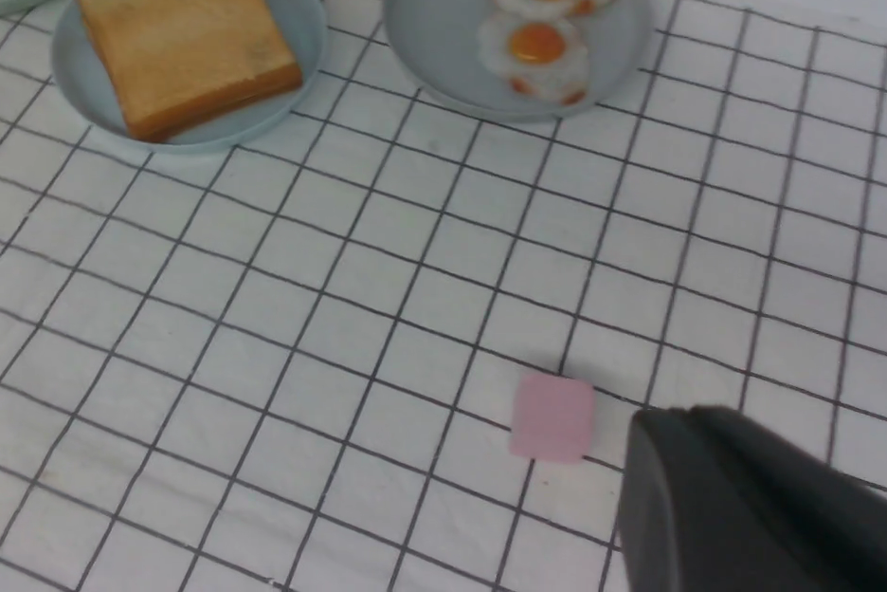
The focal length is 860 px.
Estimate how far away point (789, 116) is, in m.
0.569
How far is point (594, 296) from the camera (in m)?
0.506
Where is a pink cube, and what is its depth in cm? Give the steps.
Location: (551, 416)
Edges: (546, 461), (559, 376)
Size in the image = sqrt((559 - 546)**2 + (461 - 376)**2) = 86 px
Actual size ~ 4.6 cm
Distance = focal length * actual size / size in the image = 860 * 4.6 / 86 = 46.0 cm
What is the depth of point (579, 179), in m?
0.549
